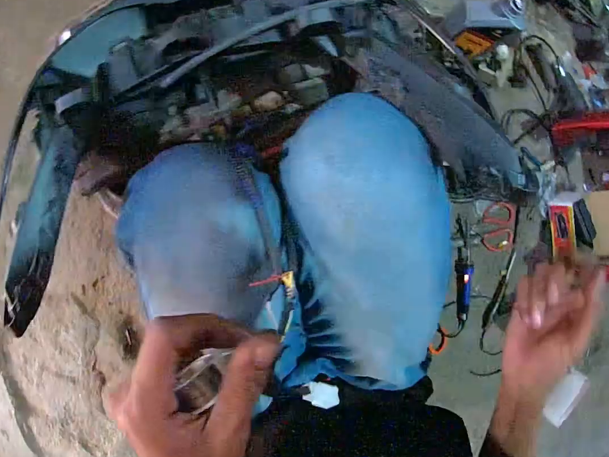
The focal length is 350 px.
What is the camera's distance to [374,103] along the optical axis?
0.200m

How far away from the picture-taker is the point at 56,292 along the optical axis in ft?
2.051

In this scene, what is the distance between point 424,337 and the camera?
0.931ft

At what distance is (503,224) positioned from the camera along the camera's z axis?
689 mm

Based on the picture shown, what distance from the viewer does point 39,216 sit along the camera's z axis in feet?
0.577

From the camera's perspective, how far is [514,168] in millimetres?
669

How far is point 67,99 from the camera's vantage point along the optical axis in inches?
6.05

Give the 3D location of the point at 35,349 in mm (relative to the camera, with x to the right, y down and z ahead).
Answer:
(-667, 308, 644)

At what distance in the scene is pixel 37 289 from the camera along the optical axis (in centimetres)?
17.4

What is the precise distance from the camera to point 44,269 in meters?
0.176

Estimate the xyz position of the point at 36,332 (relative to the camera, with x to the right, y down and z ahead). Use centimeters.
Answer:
(-64.5, 25.4, 63.6)
